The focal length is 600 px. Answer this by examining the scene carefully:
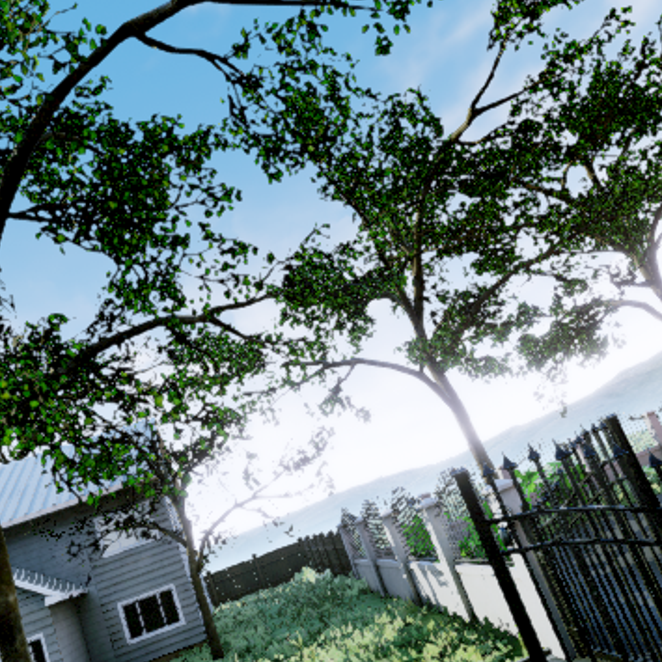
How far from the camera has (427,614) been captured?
13156mm

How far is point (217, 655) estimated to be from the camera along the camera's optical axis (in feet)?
49.9

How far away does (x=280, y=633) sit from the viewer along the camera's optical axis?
1653cm

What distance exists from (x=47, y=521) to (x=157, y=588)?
4.41m

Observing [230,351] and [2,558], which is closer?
[2,558]

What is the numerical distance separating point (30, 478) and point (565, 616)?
20.5 metres

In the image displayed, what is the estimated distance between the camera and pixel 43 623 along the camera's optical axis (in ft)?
51.1

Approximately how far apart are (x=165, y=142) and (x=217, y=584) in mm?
27926

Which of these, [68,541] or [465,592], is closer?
[465,592]

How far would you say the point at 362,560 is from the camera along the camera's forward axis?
19.4m

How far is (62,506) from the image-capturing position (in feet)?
62.3

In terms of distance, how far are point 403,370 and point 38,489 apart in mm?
14383

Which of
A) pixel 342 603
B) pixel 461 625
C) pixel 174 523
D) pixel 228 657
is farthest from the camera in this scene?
pixel 174 523

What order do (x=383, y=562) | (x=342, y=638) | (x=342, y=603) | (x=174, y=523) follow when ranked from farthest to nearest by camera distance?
(x=174, y=523) > (x=342, y=603) > (x=383, y=562) > (x=342, y=638)

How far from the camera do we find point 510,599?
4.17 metres

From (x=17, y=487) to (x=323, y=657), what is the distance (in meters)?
15.2

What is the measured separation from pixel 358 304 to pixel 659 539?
21.1 meters

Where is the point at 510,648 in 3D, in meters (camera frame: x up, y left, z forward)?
(-5.14, -2.84, 9.38)

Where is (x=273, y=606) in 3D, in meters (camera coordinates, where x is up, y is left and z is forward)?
(-11.43, 2.44, 23.22)

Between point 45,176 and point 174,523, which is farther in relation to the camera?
point 174,523

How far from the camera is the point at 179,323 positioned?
35.6ft

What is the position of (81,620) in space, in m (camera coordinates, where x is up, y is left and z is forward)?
(-9.78, 8.45, 18.33)

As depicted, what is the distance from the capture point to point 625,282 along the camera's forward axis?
2578 cm
